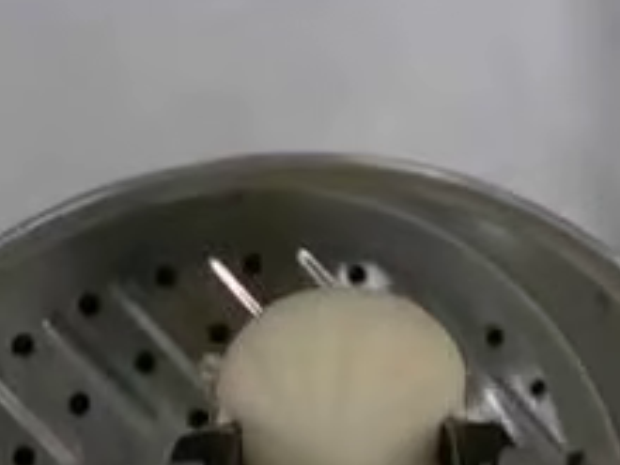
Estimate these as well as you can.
the surface at (536, 94) camera distance: 49.2 centimetres
more distant of the surface at (252, 170) / the surface at (156, 410): the surface at (156, 410)
range offset the surface at (286, 147) behind the surface at (350, 424): 24.0 centimetres
